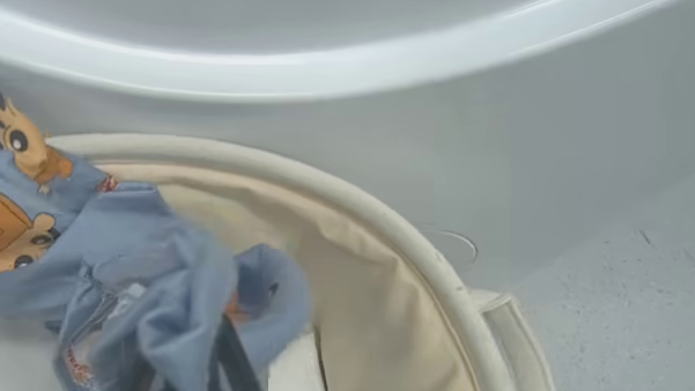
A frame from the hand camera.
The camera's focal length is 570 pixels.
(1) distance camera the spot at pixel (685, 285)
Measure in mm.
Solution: 657
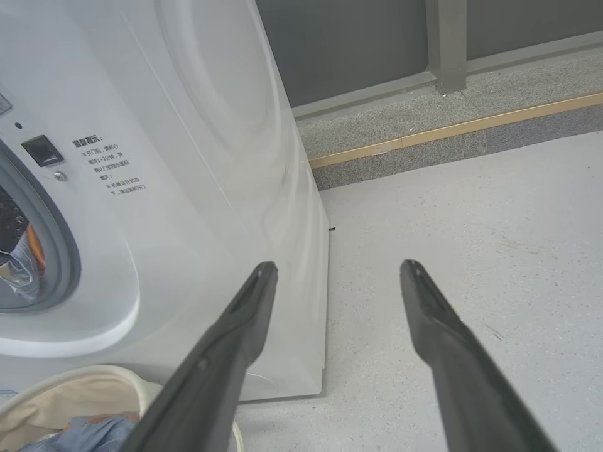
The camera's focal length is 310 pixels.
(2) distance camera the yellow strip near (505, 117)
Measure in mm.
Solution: 770
